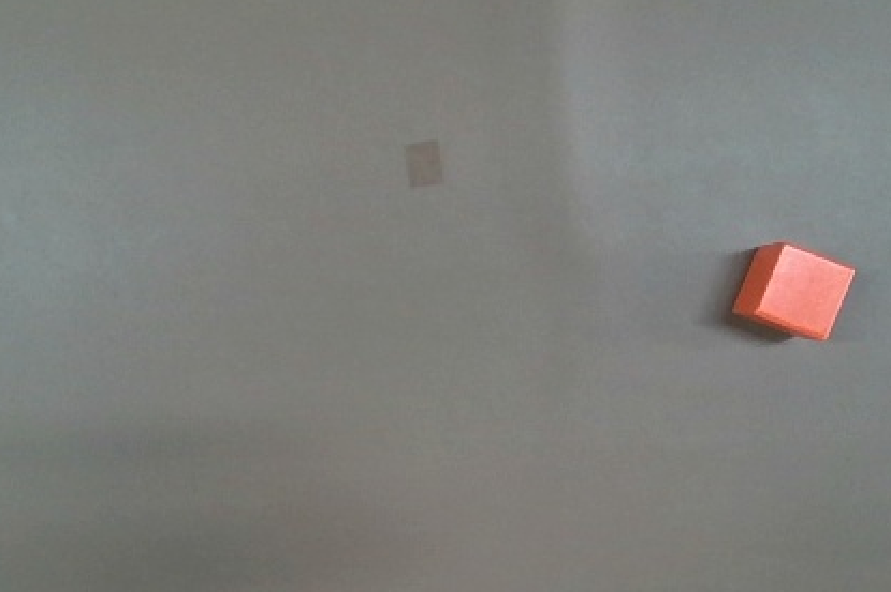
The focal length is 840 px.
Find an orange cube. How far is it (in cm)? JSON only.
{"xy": [791, 292], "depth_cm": 52.6}
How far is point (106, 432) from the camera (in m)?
0.593
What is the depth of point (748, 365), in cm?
57.1
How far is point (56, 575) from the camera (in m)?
0.605
